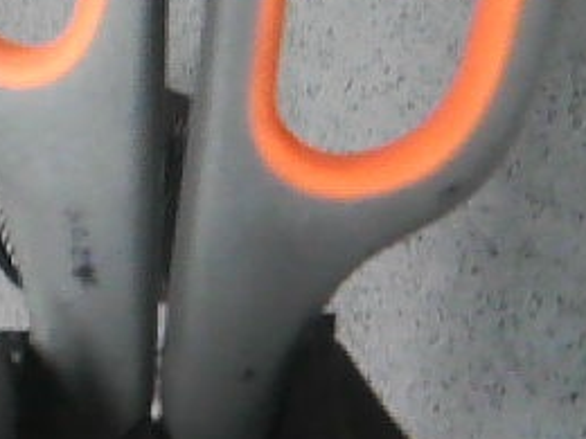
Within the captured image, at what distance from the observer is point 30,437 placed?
0.294ft

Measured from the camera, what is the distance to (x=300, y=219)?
10.0 centimetres

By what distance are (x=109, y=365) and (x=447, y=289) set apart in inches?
11.97

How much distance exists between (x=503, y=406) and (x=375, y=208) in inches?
11.67

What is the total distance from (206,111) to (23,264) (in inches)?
0.90

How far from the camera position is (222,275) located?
0.10 m

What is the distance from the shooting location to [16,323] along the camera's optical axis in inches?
20.18

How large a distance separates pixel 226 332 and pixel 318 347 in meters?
0.01

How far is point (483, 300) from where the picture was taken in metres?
0.39

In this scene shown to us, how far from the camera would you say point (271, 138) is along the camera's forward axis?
0.10 meters

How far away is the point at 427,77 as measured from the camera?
1.371 ft

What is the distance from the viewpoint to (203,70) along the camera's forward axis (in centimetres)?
9.6

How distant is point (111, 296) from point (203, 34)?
2.6 cm

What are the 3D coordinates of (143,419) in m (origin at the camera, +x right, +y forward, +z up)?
(-0.015, 0.110, -0.019)

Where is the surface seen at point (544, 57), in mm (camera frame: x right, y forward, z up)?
(21, 98, 14)

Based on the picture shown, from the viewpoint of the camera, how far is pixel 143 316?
10.5cm

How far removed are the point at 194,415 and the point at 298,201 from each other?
2.4cm

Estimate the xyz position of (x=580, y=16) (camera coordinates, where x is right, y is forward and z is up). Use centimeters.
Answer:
(9.8, 39.0, 7.0)
